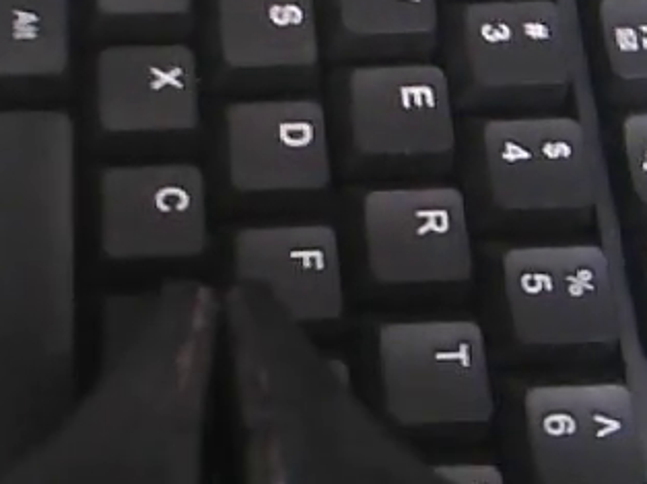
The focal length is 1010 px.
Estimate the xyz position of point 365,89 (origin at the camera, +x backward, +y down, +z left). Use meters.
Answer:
(-0.153, -0.023, -0.006)

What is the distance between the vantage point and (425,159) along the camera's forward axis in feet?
0.501

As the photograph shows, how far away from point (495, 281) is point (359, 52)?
39 mm

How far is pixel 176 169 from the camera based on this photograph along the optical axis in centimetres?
14.7

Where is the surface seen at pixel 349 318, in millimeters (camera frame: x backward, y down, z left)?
(-148, 11, -4)

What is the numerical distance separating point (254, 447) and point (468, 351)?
0.070 meters

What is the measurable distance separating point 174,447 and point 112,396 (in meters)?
0.011

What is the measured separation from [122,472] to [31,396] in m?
0.068

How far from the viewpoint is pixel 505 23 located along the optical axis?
0.519 feet

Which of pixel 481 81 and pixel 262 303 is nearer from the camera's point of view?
pixel 262 303

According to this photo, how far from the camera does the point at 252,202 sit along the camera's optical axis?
0.486ft

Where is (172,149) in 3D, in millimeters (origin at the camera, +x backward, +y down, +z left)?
(-148, -14, 22)

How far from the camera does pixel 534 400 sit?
0.146 meters

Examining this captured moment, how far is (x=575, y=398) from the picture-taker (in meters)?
0.147

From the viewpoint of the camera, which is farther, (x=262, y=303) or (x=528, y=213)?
(x=528, y=213)

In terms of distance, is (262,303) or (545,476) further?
(545,476)

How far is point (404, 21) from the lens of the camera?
156mm

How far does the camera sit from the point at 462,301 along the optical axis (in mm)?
150

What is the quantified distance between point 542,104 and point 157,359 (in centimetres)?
8.5

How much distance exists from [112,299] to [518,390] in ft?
0.188

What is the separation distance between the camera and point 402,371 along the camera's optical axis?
0.476ft
